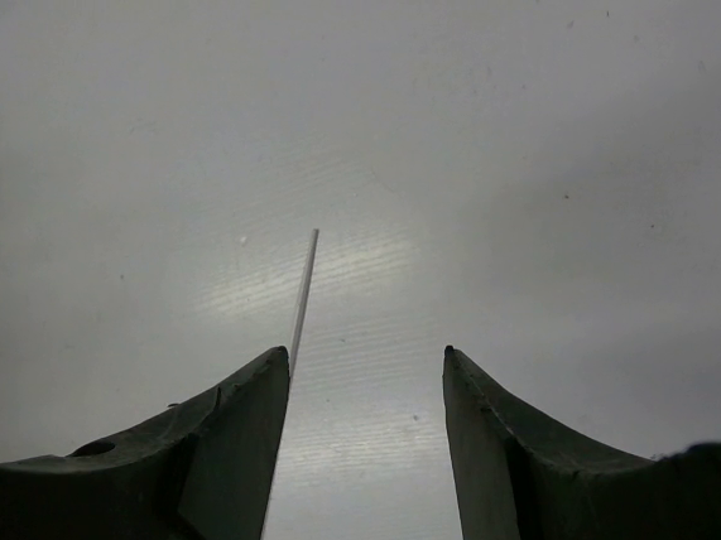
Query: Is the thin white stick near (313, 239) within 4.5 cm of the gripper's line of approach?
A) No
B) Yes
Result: A
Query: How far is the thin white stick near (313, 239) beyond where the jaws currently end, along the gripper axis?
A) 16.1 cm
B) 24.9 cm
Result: A
